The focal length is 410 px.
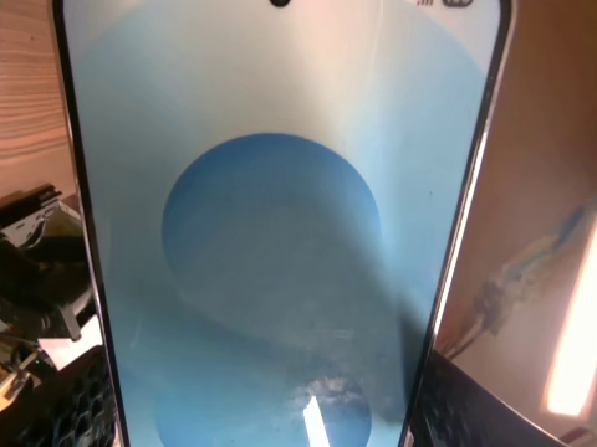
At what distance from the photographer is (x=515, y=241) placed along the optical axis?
927mm

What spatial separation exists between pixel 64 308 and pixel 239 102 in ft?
1.443

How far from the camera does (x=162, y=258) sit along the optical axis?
75mm

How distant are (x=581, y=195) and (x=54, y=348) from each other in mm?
964

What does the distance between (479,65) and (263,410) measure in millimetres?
81

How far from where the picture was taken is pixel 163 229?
0.073m

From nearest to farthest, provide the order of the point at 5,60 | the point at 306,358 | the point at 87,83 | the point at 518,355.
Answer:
the point at 87,83
the point at 306,358
the point at 5,60
the point at 518,355

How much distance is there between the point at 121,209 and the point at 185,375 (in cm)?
4.0

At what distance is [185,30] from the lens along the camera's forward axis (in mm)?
62

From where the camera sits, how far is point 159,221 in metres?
0.072

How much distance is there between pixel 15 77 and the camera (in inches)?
13.01

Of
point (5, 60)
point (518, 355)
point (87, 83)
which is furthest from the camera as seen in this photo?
point (518, 355)

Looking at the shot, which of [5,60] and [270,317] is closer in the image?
[270,317]

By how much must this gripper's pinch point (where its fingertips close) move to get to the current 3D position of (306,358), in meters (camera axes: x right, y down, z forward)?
(0.011, -0.005, -0.009)

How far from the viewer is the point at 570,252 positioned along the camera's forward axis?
2.102 meters

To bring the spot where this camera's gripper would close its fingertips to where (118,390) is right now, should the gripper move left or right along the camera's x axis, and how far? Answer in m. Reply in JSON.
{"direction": "left", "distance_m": 0.030}

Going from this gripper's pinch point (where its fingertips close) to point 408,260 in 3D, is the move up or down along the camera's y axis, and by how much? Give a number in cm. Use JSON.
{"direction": "up", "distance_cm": 2.7}

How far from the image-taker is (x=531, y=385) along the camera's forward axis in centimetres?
183.4

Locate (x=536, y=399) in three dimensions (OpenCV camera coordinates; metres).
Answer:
(0.993, 0.738, 1.763)

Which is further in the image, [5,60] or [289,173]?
[5,60]

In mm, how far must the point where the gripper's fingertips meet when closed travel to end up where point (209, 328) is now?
20

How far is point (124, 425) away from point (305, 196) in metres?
0.066

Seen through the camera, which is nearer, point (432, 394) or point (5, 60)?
point (432, 394)

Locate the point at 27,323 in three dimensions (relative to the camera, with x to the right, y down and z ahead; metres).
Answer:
(-0.297, 0.110, 0.415)

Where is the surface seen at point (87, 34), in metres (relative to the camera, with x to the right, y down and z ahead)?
(-0.033, -0.030, 0.061)

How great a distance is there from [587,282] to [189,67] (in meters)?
2.123

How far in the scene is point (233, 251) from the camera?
0.076 m
